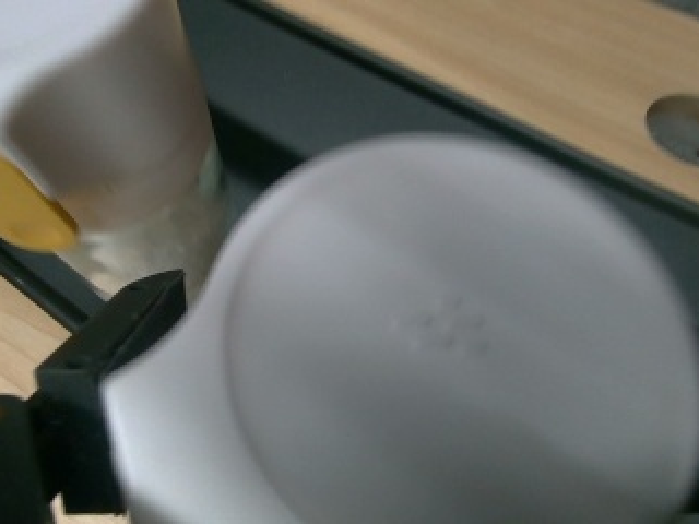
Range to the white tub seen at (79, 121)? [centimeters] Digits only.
8.1
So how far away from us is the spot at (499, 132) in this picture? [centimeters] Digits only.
23.8
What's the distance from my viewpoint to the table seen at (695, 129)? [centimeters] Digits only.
26.5
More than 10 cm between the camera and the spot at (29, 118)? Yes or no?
no
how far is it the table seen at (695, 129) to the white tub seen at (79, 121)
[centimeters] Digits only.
30.0
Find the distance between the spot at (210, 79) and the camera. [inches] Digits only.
9.7
